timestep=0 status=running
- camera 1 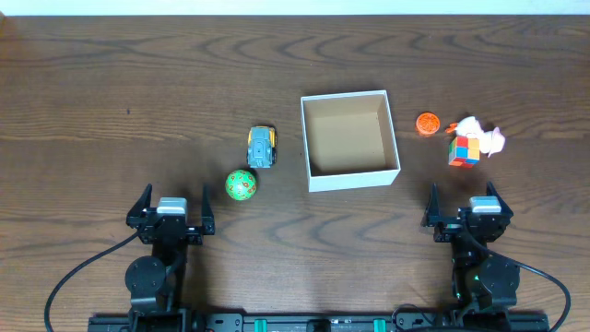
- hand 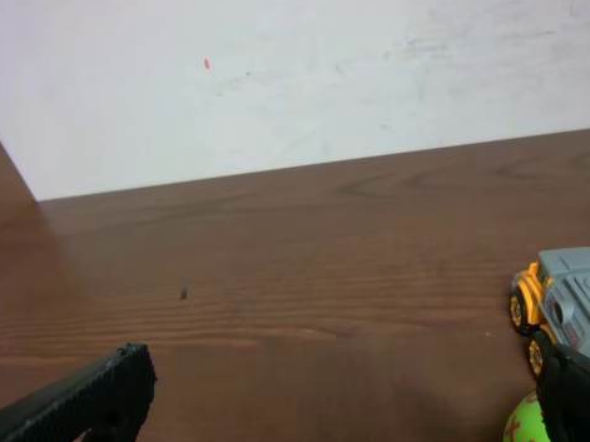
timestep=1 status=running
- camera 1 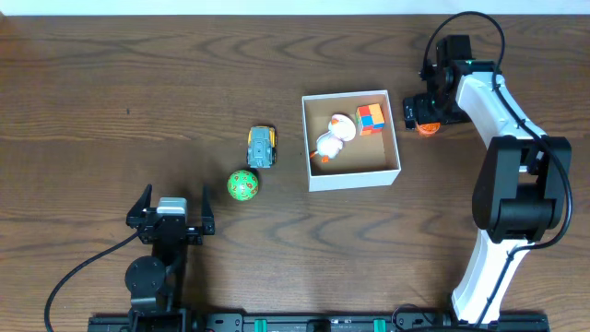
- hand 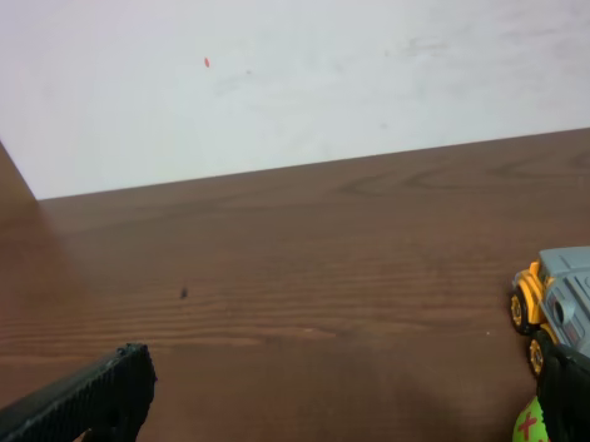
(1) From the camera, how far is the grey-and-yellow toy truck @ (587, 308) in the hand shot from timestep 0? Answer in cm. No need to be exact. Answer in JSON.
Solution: {"answer_cm": 20}
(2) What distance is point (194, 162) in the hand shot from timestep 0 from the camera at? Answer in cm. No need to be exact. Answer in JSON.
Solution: {"answer_cm": 63}
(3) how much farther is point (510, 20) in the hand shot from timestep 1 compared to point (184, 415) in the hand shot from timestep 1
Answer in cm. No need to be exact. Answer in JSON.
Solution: {"answer_cm": 18}
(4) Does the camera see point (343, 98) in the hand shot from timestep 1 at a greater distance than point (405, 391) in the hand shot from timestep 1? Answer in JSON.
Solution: {"answer": true}
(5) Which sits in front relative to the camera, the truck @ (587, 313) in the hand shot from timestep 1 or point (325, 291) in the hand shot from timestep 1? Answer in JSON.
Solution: {"answer": "truck @ (587, 313) in the hand shot from timestep 1"}
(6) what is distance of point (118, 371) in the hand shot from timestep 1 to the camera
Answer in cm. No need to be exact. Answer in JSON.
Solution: {"answer_cm": 9}
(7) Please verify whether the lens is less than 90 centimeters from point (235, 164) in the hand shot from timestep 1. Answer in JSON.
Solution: {"answer": true}
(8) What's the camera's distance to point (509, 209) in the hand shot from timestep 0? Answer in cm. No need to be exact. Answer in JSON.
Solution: {"answer_cm": 41}
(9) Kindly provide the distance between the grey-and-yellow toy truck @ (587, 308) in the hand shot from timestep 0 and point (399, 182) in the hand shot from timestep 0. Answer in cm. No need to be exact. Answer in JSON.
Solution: {"answer_cm": 33}
